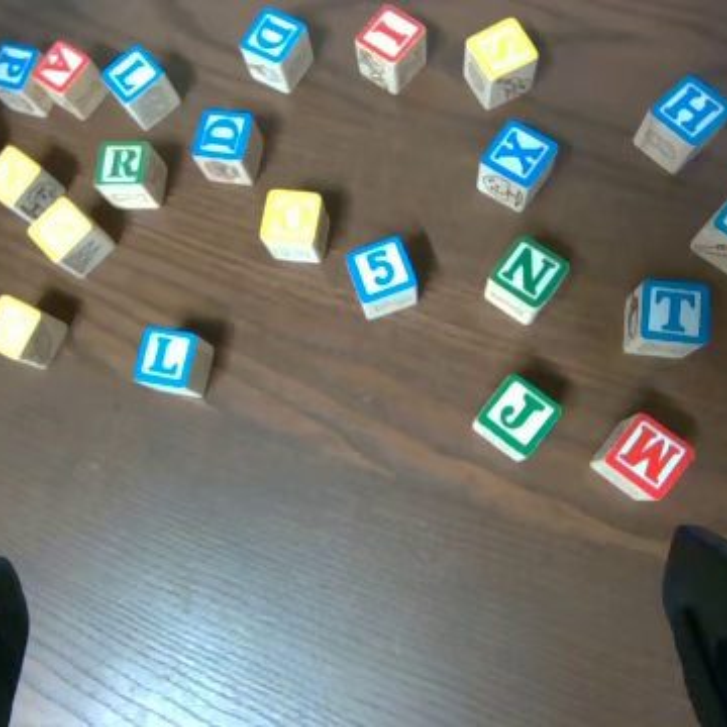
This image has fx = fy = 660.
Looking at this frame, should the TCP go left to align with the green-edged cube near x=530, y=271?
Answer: no
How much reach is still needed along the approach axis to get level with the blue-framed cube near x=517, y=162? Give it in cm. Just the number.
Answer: 28.2
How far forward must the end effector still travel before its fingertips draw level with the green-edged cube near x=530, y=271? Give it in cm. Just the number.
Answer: 24.5
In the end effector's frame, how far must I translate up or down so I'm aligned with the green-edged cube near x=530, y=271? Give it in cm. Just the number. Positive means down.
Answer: 2.4
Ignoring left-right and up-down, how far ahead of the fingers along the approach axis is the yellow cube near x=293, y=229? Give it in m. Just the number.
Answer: 0.279
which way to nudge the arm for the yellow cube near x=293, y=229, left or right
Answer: left
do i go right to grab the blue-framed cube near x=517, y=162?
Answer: yes
